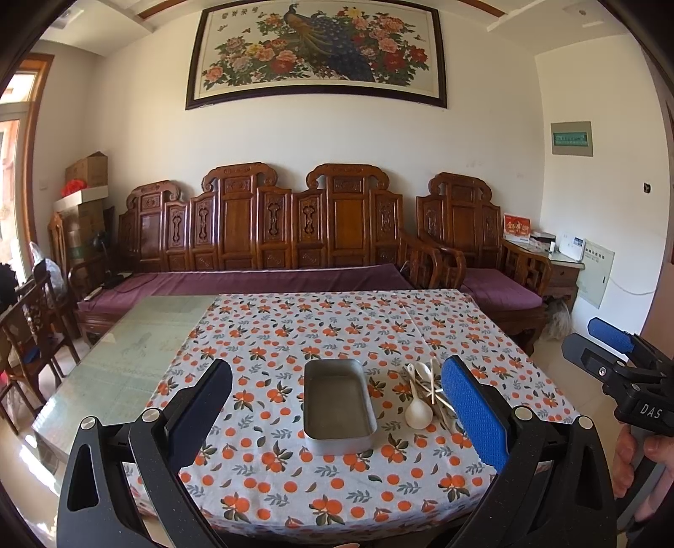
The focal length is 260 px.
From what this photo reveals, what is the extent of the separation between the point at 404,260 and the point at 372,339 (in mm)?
934

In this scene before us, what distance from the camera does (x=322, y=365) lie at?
1.791 ft

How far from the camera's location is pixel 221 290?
1.25 m

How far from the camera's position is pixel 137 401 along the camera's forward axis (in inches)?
16.39

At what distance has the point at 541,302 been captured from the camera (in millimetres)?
1133

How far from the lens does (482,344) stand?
2.182 feet

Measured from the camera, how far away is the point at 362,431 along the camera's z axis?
42.4 centimetres

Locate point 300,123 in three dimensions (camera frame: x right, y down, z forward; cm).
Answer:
(-23.1, -103.7, 140.0)

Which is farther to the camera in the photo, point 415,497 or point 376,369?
point 376,369

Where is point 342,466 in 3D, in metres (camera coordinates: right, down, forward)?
(0.010, 0.297, 0.353)

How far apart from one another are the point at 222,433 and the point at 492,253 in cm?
190.3

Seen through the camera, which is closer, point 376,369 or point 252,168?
point 376,369

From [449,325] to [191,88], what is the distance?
2.08 metres

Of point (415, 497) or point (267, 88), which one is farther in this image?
point (267, 88)

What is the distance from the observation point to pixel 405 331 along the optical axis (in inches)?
29.28

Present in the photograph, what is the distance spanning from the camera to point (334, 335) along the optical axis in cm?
72.4

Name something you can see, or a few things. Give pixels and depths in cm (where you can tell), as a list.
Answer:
- empty grey metal tray [337,434]
- carved wooden sofa [261,236]: 154.6 cm
- orange-print cloth [329,329]: 75.4 cm

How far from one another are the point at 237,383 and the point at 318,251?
115.0 cm
